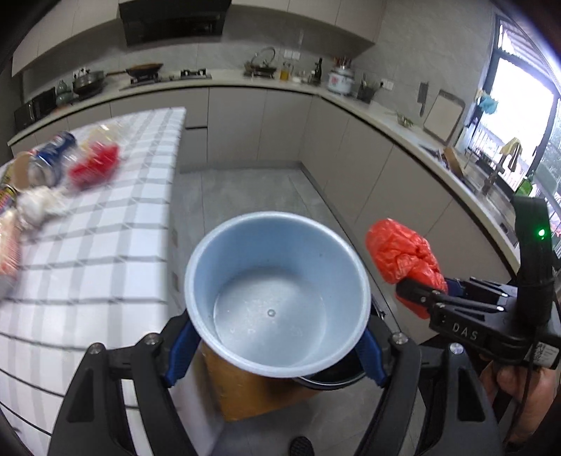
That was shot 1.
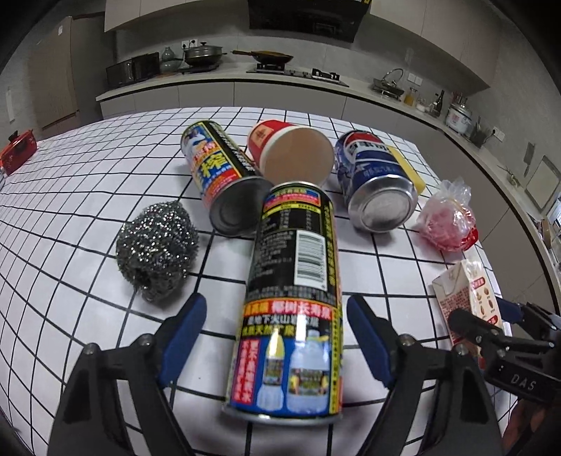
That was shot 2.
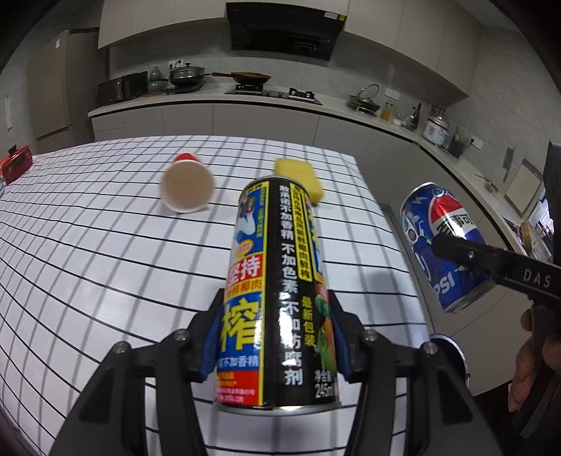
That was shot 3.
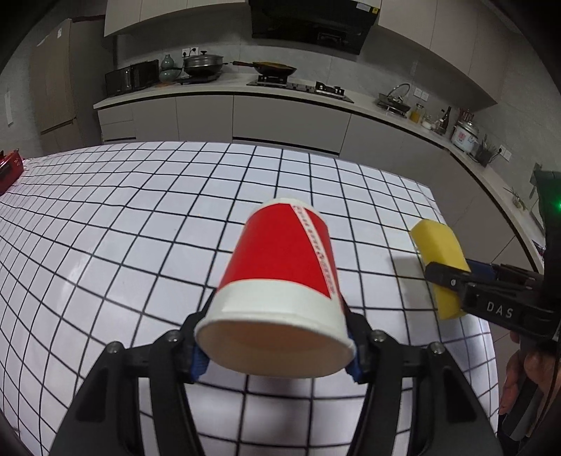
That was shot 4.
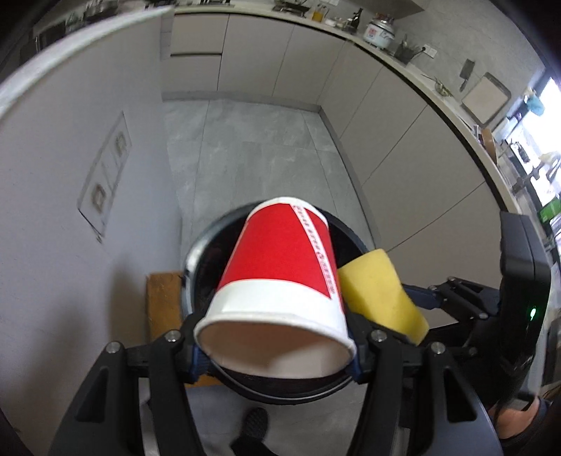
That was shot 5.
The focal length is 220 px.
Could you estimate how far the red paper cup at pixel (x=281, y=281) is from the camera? Roughly 2.9 inches from the viewpoint.
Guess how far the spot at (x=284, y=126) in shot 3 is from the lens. The spot at (x=284, y=126) in shot 3 sits about 56.2 inches away.
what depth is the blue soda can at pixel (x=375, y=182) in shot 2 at It's 5.7 inches away.
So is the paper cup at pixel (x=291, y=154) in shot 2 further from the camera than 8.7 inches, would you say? no
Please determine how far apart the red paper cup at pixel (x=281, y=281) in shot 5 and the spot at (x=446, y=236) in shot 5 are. I get 36.4 inches.
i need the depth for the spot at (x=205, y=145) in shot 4 Roughly 13.5 inches from the viewpoint.
